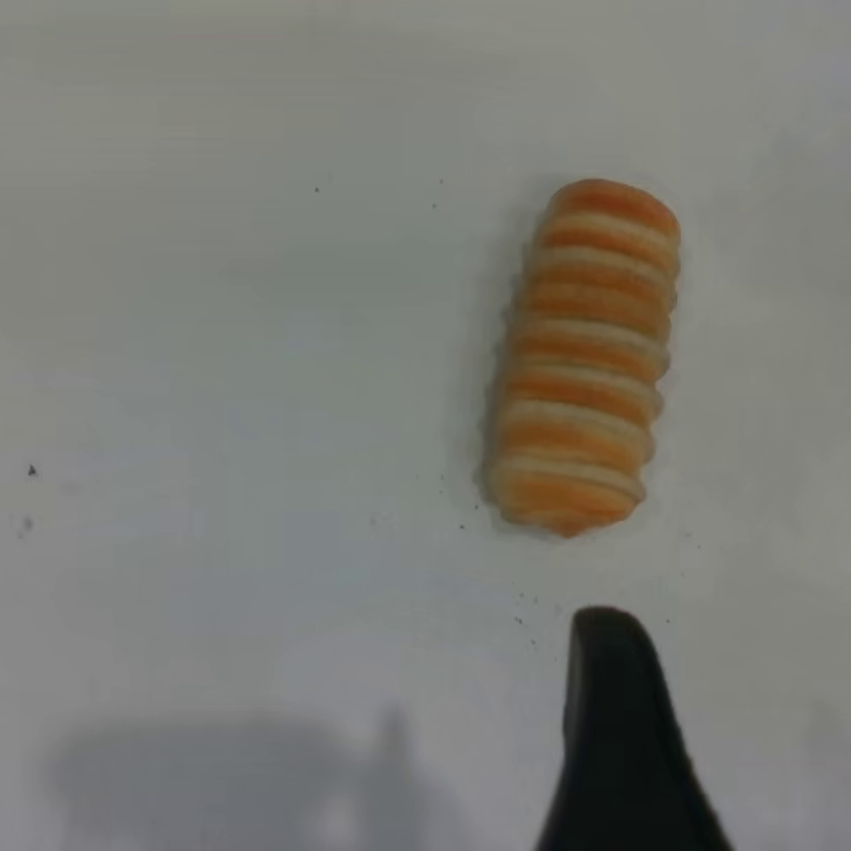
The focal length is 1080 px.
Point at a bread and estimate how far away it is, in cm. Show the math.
Location: (584, 355)
Edges: (552, 532), (616, 183)
Span in pixels = sqrt((616 - 552)^2 + (532 - 183)^2) = 355 px
Actual span ≈ 14.7 cm
Depth = focal length * actual span / span in pixels = 1080 * 14.7 / 355 = 44.7 cm
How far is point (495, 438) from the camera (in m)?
0.419
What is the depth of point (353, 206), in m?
0.463
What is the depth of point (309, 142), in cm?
46.8
